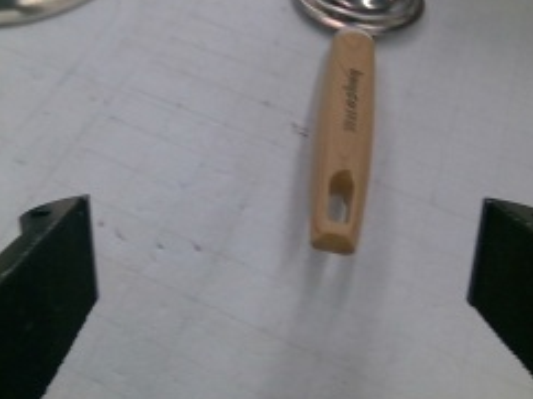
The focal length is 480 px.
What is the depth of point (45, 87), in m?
0.22
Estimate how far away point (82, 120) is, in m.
0.21
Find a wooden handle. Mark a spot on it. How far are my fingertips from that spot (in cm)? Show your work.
Where the fingertips would meet: pixel (279, 225), depth ≈ 11.2 cm
Wooden handle: pixel (346, 98), depth ≈ 19.7 cm
Ahead = object depth − fingertip depth = 19.7 − 11.2 = 8.5 cm
Right of the fingertips ≈ 3.6 cm
Down from the fingertips ≈ -4.7 cm
Total distance = √(ahead² + right² + down²) = √(8.5² + 3.6² + (-4.7)²) = 10.4 cm
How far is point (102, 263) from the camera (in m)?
0.18
